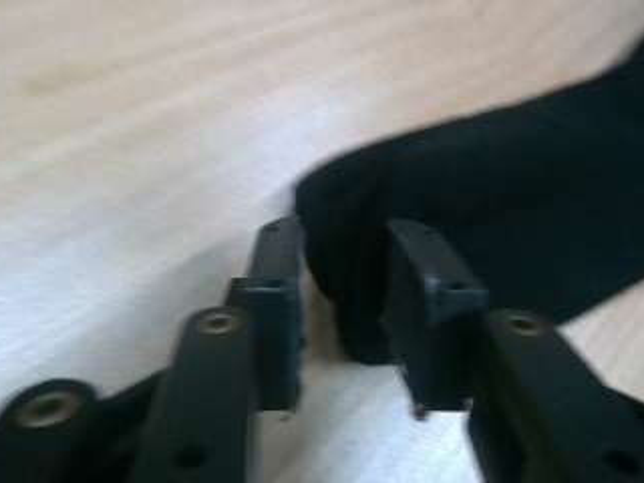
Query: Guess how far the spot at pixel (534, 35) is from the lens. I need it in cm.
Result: Approximately 19.8cm.
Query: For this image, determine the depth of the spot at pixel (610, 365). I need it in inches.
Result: The spot at pixel (610, 365) sits about 5.6in away.
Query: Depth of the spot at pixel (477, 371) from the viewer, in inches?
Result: Somewhere near 2.9in.
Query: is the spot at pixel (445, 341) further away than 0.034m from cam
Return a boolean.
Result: True
